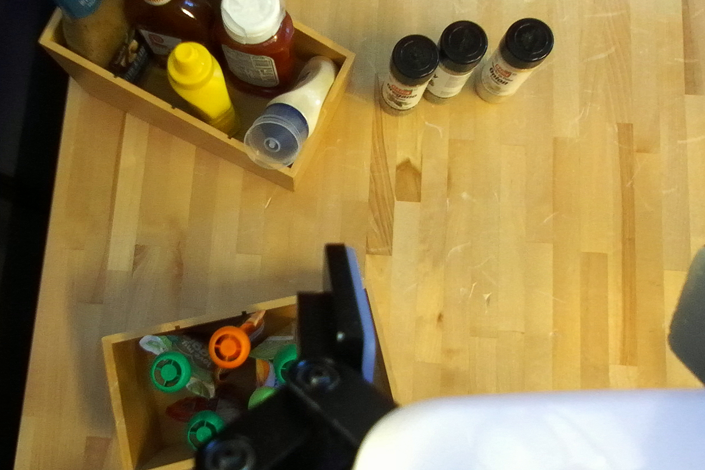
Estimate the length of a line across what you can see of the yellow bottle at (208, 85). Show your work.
Real size ≈ 3.9 cm
Opposite edges: (189, 102), (222, 75)
Size in pixels = √((222 - 189)² + (102 - 75)²) = 43 px
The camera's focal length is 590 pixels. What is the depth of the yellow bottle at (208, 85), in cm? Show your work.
Distance from the camera = focal length · real size / size in pixels = 590 · 3.9 / 43 = 53.5 cm
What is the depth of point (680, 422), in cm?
7.6
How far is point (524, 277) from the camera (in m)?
0.62
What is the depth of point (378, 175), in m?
0.65
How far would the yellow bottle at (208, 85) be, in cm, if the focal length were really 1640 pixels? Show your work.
Distance from the camera = focal length · real size / size in pixels = 1640 · 3.9 / 43 = 148.7 cm
